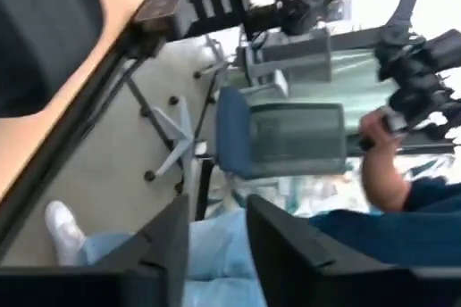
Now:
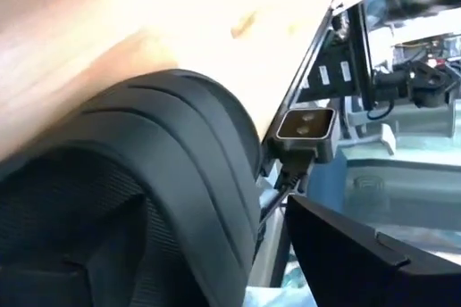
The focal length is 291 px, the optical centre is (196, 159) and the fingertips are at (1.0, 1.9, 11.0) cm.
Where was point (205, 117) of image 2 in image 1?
out of view
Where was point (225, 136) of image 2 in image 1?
out of view
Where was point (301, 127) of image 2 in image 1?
[156, 10]
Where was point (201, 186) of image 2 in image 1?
out of view
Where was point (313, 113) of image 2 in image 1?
[166, 0]
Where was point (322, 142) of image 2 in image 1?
[171, 18]
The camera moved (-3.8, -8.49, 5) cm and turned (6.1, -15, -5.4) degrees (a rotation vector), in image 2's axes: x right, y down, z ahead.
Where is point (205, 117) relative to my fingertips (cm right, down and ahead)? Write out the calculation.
Match in image 1: out of view, so can't triangulate
Depth by eye ≈ 10.7 cm
Right of the camera = (x - centre x) × depth / focal length = (205 - 196) × 10.7 / 291 = 0.3 cm
Down from the camera = (y - centre y) × depth / focal length = (117 - 159) × 10.7 / 291 = -1.5 cm
From the fingertips = (right, down, depth) - fingertips = (0.3, -1.5, 10.7) - (1.0, 1.9, 11.0) = (-0.7, -3.4, -0.3) cm
Would closing now pinch that exact spot? no
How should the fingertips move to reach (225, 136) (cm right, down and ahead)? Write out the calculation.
Match in image 1: out of view, so can't triangulate
Depth by eye ≈ 11.4 cm
Right of the camera = (x - centre x) × depth / focal length = (225 - 196) × 11.4 / 291 = 1.1 cm
Down from the camera = (y - centre y) × depth / focal length = (136 - 159) × 11.4 / 291 = -0.9 cm
From the fingertips = (right, down, depth) - fingertips = (1.1, -0.9, 11.4) - (1.0, 1.9, 11.0) = (0.1, -2.8, 0.4) cm
Would closing now pinch that exact spot? no
